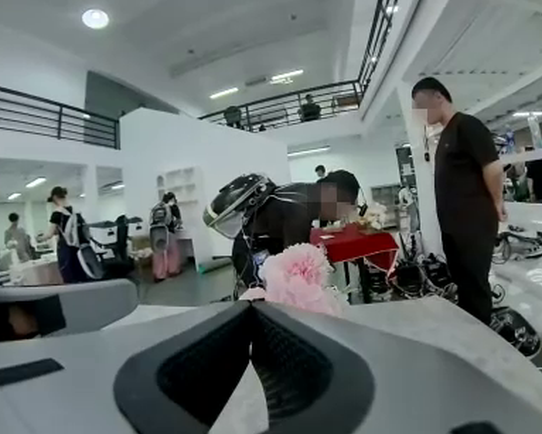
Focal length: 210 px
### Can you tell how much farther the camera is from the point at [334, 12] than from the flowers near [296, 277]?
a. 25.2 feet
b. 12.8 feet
b

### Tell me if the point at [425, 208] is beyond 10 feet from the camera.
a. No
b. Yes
a

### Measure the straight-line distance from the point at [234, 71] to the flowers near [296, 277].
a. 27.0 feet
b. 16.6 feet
a

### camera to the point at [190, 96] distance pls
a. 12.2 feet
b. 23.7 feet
b

